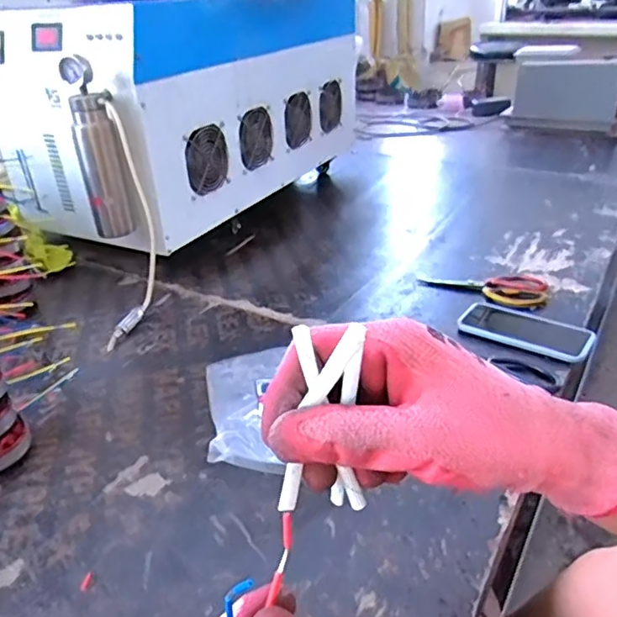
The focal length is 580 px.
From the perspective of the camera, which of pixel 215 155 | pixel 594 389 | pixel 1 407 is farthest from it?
pixel 594 389

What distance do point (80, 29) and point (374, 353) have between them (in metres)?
0.847

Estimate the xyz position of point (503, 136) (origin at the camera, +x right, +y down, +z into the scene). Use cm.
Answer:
(58.6, -51.5, 174.0)

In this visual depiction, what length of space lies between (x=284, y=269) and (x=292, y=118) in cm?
37.7

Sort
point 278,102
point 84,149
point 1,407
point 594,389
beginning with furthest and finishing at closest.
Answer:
point 594,389 → point 278,102 → point 84,149 → point 1,407

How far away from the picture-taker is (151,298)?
2.937ft

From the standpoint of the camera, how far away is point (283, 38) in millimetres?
1092

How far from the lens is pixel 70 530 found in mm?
543

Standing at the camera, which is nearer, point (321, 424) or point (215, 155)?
point (321, 424)

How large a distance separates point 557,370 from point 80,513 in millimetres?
562

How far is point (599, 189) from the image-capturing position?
1.257m

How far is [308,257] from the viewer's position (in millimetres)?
1062

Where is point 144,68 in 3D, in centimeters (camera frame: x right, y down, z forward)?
(-24.1, -35.2, 85.2)

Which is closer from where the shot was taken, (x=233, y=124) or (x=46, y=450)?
(x=46, y=450)

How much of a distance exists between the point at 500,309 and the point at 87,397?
0.577 meters

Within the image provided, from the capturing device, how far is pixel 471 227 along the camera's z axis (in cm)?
113.9

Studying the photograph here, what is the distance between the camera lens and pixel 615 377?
4.735ft

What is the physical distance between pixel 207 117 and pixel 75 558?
72.3 cm

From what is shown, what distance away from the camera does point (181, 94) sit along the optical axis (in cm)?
91.8

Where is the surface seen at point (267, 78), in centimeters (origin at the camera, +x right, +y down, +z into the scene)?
(-7.8, -43.8, 110.6)

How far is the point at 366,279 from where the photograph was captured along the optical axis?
973mm

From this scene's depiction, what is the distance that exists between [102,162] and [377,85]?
1586 millimetres
